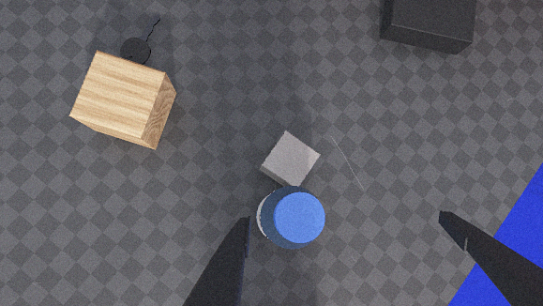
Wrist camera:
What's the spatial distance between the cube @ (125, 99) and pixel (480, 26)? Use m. About 0.350 m apart.
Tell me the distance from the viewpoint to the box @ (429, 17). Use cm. Somewhere near 35.1 cm.
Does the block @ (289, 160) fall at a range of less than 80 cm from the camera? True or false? true
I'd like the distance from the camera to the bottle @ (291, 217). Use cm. The camera is 22.6 cm from the bottle @ (291, 217).
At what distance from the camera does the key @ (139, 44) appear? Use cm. Looks like 35.2 cm.
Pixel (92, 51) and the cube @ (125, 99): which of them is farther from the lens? The more distant is pixel (92, 51).
